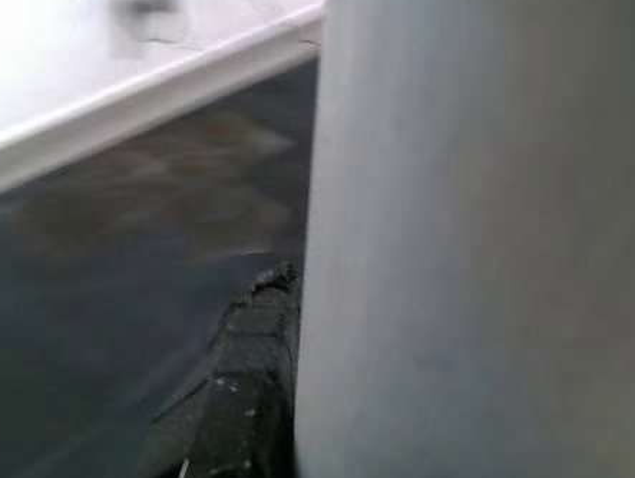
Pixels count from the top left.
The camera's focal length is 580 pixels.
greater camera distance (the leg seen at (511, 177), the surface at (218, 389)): the surface at (218, 389)
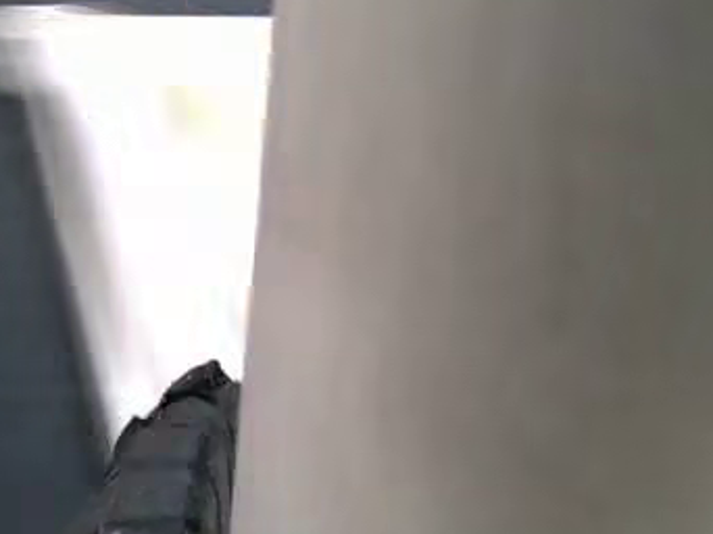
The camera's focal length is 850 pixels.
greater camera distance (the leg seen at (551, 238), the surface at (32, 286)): the surface at (32, 286)
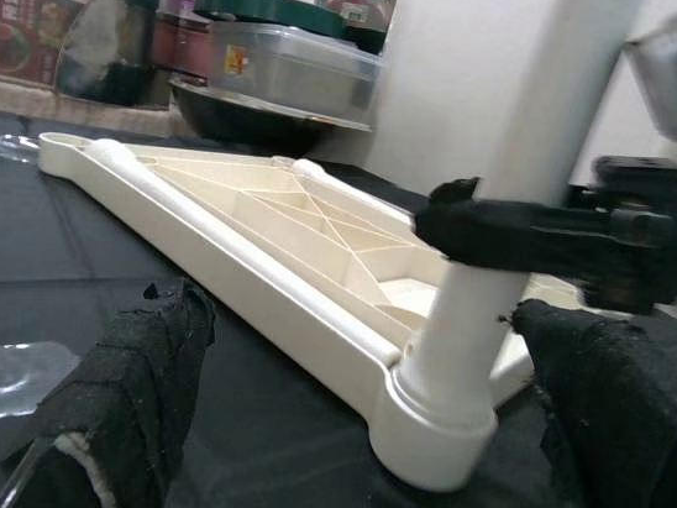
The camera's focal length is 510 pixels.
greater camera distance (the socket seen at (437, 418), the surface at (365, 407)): the surface at (365, 407)
